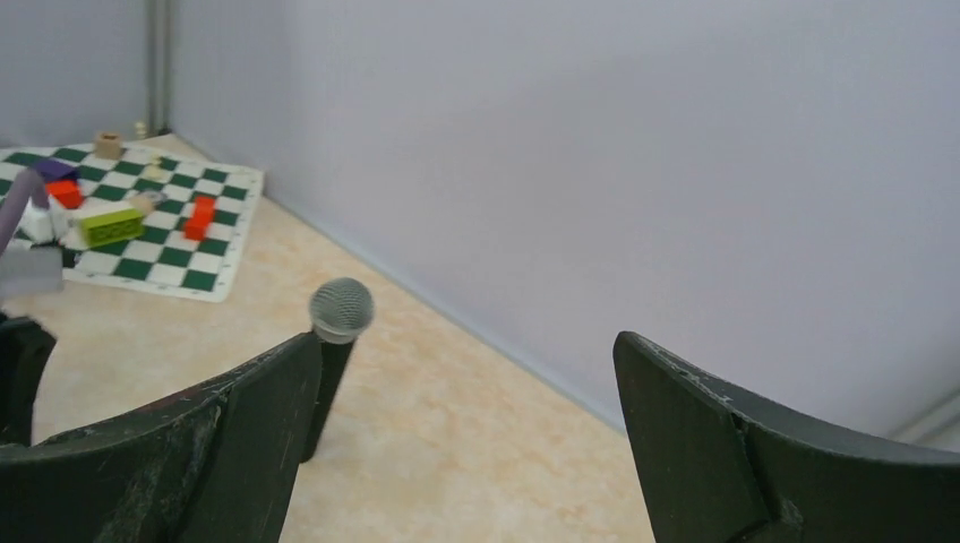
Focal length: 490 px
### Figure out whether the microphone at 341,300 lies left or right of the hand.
left

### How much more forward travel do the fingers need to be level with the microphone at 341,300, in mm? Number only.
152

